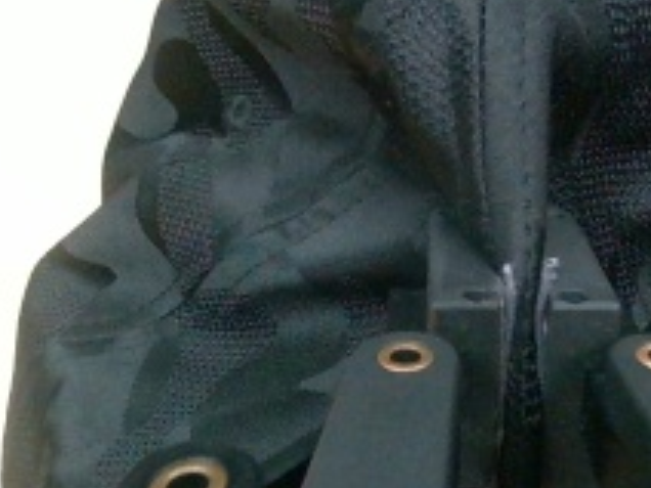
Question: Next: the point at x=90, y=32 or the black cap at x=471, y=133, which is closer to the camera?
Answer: The black cap at x=471, y=133.

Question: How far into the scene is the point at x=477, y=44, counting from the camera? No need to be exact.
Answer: 9 centimeters.

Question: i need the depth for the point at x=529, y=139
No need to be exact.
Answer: 9 centimeters.

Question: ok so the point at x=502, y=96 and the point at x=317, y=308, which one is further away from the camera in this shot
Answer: The point at x=317, y=308.

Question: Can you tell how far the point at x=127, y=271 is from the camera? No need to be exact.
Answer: 15 centimeters.

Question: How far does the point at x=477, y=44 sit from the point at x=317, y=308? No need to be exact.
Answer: 5 centimeters.

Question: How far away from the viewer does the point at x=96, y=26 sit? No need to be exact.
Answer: 42 centimeters.

